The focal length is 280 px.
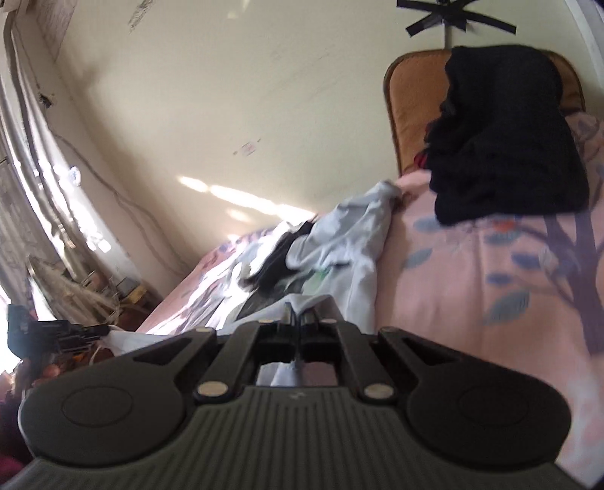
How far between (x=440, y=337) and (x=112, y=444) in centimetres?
20.2

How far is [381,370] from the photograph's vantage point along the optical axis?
0.066 meters

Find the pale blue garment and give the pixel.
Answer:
(351, 241)

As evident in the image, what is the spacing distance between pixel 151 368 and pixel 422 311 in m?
0.209

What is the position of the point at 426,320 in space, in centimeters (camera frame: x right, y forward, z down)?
(9.8, 20.6, 5.7)

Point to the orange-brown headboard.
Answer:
(412, 102)

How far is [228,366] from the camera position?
67 mm

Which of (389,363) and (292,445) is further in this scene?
(389,363)

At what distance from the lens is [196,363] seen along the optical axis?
71 millimetres

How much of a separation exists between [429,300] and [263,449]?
21.4cm

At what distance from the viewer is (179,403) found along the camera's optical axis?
5.2 centimetres

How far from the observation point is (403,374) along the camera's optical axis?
68 mm

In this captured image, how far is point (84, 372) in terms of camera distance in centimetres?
5.2

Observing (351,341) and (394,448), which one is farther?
(351,341)

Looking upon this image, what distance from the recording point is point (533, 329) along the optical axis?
0.132 m

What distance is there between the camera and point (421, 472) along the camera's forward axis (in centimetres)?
3.4

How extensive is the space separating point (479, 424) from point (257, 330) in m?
0.071

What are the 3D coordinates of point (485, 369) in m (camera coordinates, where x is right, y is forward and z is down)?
(0.049, 0.060, 0.033)
